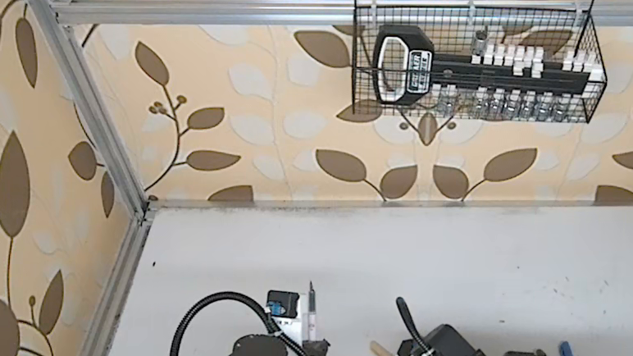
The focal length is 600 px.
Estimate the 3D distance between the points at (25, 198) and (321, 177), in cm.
51.7
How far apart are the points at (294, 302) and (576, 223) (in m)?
0.726
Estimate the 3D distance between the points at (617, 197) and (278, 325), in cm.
84.0
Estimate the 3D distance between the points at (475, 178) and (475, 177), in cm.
0.2
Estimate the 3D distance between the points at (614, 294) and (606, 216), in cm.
20.0
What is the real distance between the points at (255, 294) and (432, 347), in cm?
21.9
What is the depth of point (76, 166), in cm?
105.0
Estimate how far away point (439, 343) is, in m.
0.731
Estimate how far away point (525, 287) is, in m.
1.093
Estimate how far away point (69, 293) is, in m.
1.017
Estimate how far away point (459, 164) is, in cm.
118.9
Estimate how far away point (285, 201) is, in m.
1.262
